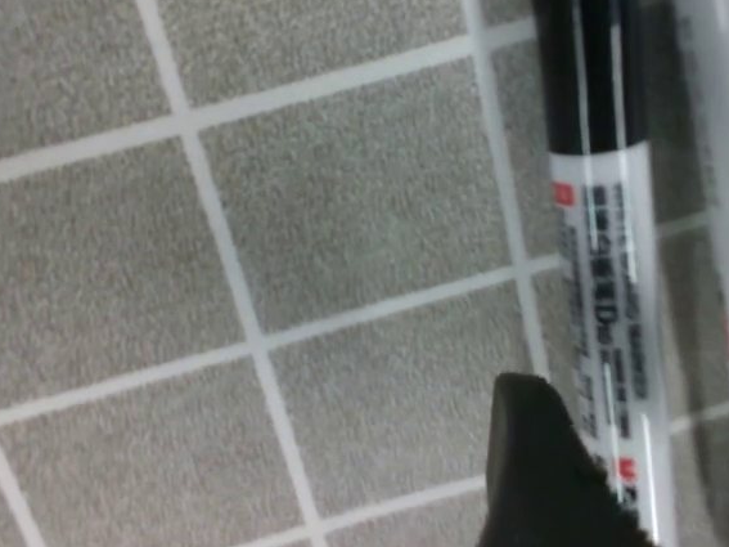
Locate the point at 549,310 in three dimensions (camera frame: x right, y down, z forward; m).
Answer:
(0.033, 0.007, 0.139)

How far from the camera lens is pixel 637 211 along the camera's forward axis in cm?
12.0

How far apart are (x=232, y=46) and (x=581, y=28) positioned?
52 mm

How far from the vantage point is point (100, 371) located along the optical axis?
0.133m

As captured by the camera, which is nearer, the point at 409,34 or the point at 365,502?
the point at 409,34

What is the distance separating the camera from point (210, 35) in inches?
4.72

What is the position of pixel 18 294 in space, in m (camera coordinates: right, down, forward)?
(-0.056, 0.003, 0.127)

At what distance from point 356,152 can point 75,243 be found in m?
0.048

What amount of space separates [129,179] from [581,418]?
0.291ft

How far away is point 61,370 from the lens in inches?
5.18

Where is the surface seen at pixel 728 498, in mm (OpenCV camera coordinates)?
(72, 44, 156)

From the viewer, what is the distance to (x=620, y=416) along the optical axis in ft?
0.429

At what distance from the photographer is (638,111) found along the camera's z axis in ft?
0.383

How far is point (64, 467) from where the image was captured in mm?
137

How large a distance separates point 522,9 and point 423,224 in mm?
37

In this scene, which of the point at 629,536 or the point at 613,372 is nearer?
the point at 629,536

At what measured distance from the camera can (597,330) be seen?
0.128 meters

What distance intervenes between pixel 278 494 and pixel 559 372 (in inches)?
2.22

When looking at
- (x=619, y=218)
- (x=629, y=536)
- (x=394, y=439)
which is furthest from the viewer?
(x=394, y=439)

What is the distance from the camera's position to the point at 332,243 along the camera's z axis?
0.431 feet

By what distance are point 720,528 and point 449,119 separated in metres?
0.100

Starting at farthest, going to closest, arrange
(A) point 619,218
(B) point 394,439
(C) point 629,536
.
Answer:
(B) point 394,439 > (A) point 619,218 > (C) point 629,536
